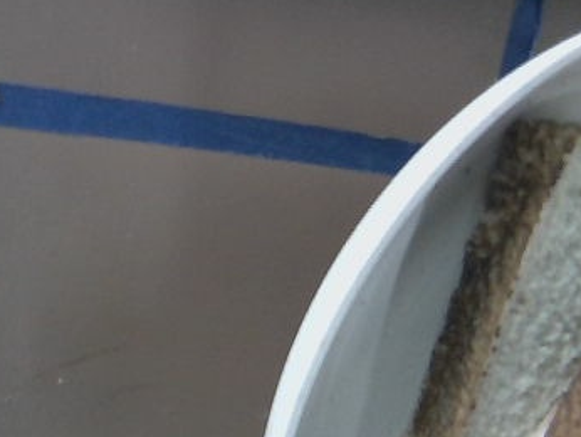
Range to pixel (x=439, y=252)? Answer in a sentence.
In camera coordinates, pixel (x=439, y=252) has a depth of 167mm.
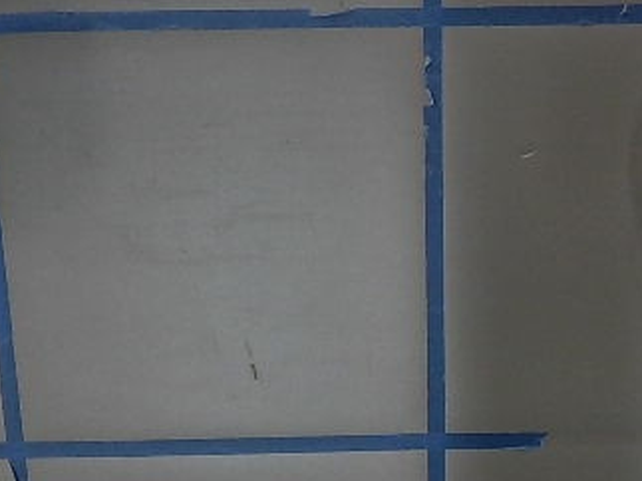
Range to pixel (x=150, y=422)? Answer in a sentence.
In camera coordinates, pixel (x=150, y=422) has a depth of 543mm.
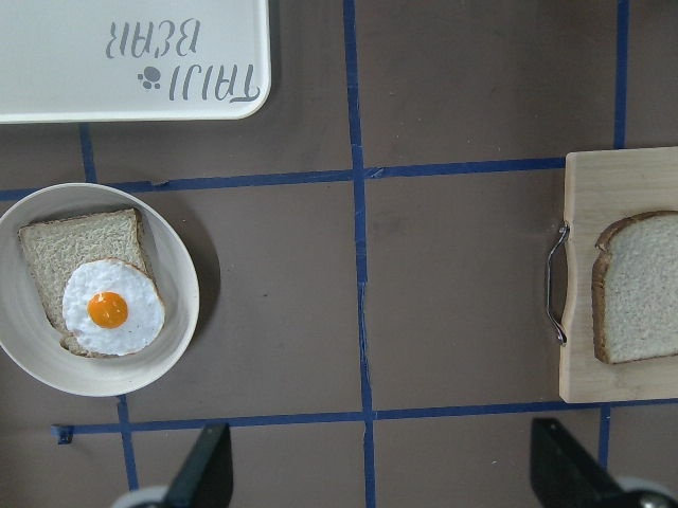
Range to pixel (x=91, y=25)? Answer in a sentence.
In camera coordinates, pixel (x=91, y=25) has a depth of 425mm.
